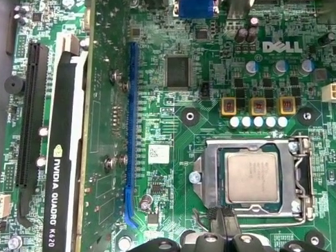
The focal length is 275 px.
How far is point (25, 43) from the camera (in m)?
0.18
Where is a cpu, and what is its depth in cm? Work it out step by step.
Position in the image: (252, 178)
Endpoints: (225, 177), (278, 177)
Apparent size = 278 - 225 = 53 px
Actual size ≈ 3.2 cm
Distance from the camera = focal length · actual size / apparent size = 275 · 3.2 / 53 = 16.6 cm
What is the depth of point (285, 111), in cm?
17.0
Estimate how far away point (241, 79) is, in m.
0.18
